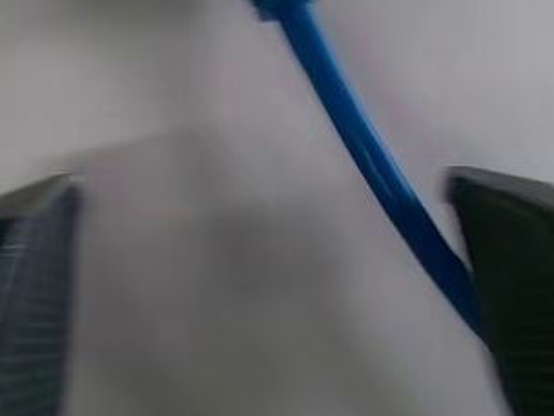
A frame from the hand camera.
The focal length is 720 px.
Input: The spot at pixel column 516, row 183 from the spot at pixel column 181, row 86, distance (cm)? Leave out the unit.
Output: 5.0
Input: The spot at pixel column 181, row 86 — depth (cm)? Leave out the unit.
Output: 11.1
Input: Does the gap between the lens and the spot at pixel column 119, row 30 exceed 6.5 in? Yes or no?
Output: no
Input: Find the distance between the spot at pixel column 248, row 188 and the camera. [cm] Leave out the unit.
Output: 11.0
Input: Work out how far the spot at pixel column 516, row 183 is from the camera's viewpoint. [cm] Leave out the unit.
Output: 9.4
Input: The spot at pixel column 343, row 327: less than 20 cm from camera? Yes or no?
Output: yes
